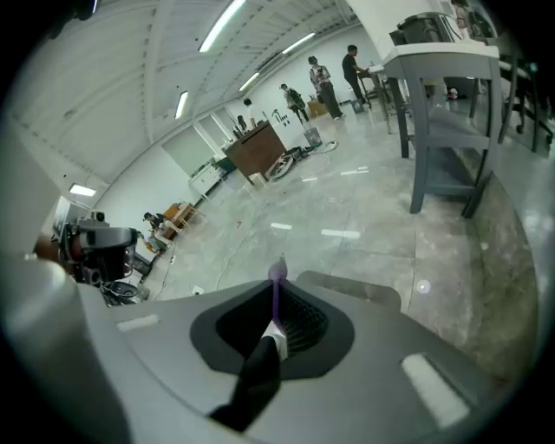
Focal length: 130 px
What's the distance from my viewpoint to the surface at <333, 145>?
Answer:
1636 millimetres
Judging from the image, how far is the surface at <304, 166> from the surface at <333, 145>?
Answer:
542 millimetres
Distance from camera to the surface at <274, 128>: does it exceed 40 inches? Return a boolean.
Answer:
True
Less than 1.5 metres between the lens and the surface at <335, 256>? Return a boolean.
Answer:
True
